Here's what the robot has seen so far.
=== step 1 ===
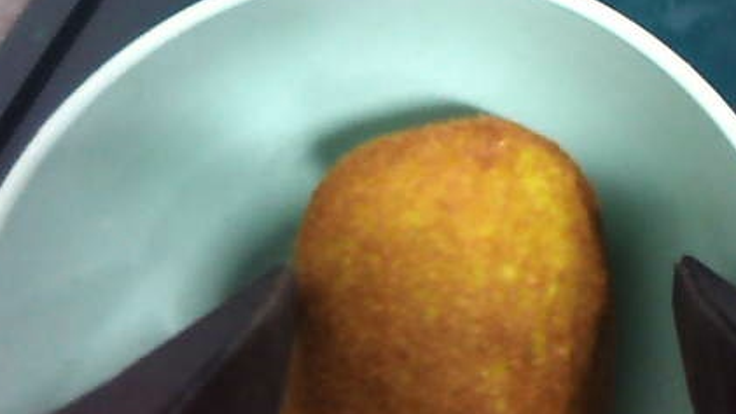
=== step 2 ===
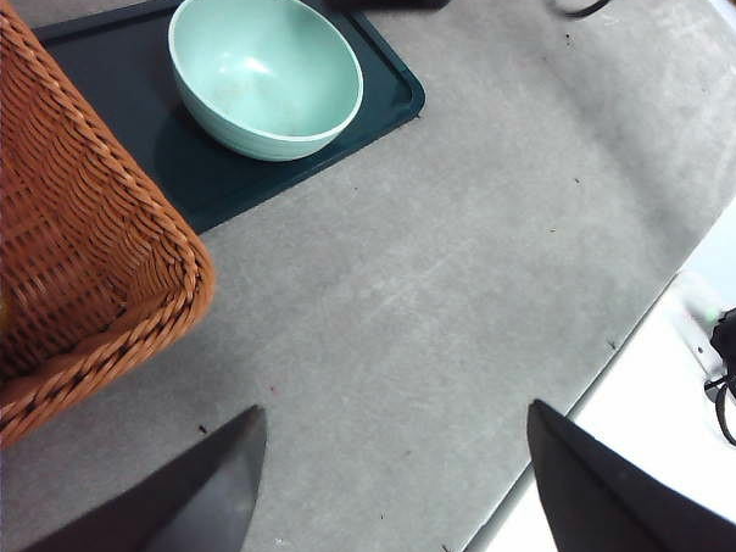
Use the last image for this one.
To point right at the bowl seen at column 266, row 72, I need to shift 9.8 centimetres left and 7.5 centimetres up.
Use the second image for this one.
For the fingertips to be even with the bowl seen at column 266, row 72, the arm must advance 32.7 centimetres.
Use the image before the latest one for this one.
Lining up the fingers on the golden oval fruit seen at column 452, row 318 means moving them 0.6 centimetres left and 0.1 centimetres down.
